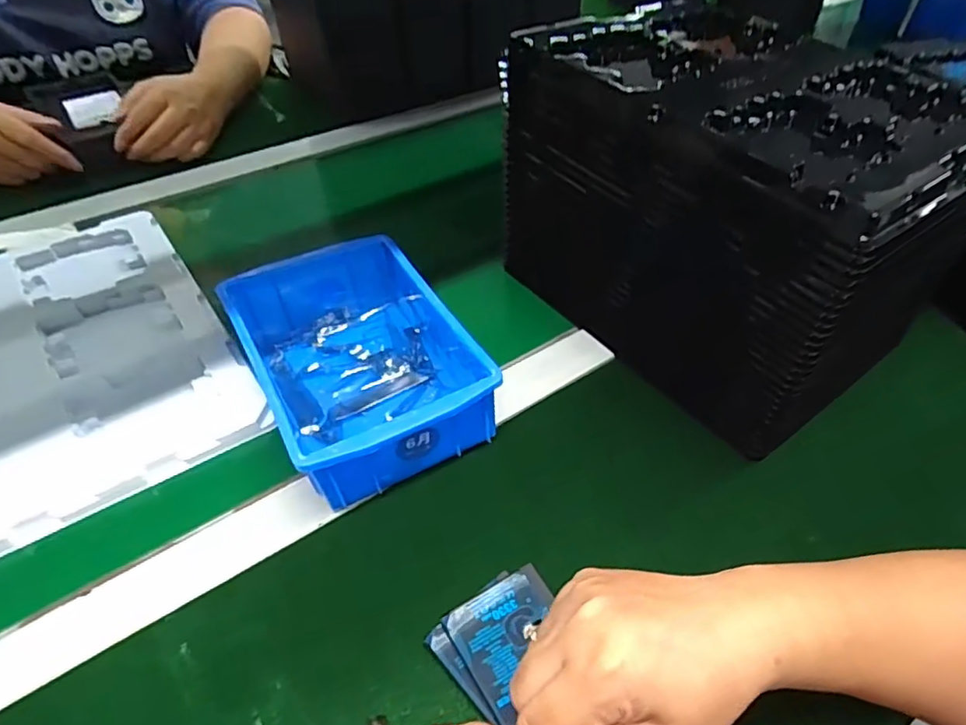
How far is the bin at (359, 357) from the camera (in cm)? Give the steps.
Endpoints: (322, 248), (422, 472)
Physical span ≈ 17.4 cm
Span in pixels = √((422 − 322)² + (472 − 248)²) = 245 px
Focal length ≈ 580 px
Distance = focal length × physical span / span in pixels = 580 × 17.4 / 245 = 41.2 cm
